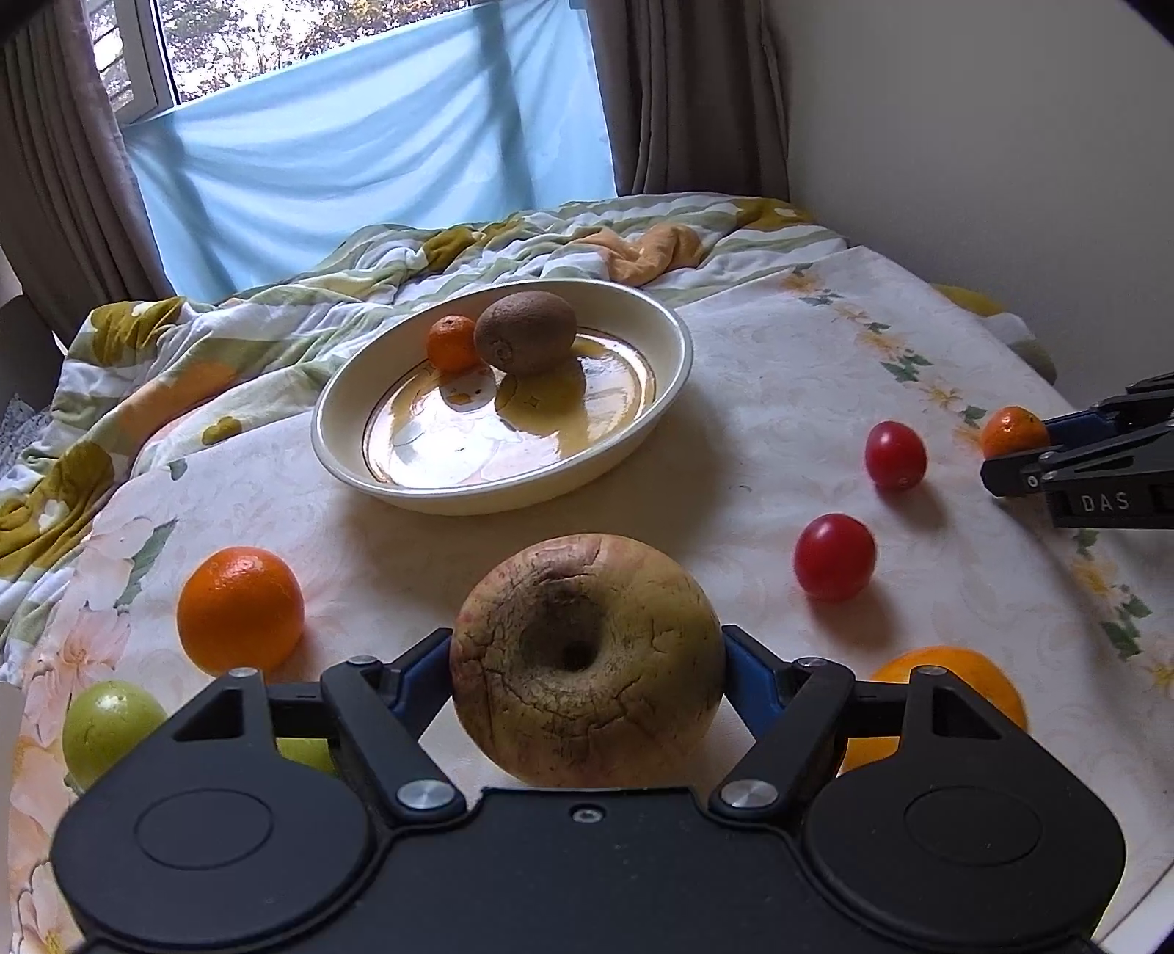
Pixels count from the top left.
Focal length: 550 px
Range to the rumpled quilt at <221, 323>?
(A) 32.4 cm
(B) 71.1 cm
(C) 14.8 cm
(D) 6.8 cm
B
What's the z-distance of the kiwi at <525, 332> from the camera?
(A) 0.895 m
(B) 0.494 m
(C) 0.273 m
C
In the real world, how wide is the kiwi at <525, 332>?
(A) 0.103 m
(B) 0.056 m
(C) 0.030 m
B
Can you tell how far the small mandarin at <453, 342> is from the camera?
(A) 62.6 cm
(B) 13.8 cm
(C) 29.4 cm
C
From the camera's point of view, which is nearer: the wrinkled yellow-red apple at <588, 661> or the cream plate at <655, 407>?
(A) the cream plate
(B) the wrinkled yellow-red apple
B
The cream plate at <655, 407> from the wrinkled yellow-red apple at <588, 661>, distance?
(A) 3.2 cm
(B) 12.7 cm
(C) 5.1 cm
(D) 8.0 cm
B
